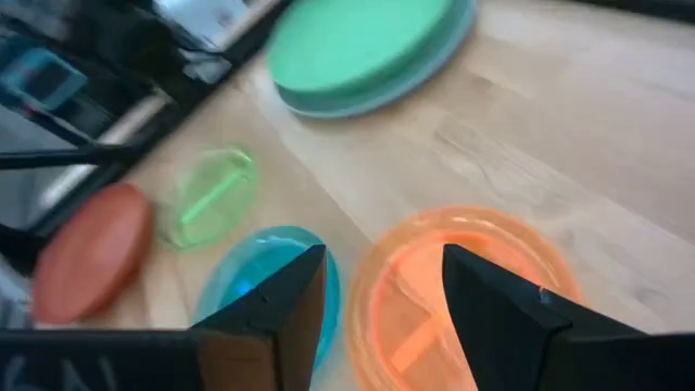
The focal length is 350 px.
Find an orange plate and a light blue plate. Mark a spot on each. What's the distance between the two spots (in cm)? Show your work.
Orange plate: at (92, 255), depth ≈ 48.1 cm
Light blue plate: at (276, 244), depth ≈ 34.7 cm
Difference in the image plane ≈ 28.3 cm
Depth difference = 48.1 - 34.7 = 13.4 cm
Total distance = √(difference in the image plane² + depth difference²) = √(28.3² + 13.4²) = 31.3 cm
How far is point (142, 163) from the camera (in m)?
0.576
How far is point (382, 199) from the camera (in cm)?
32.2
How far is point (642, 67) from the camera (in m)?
0.272
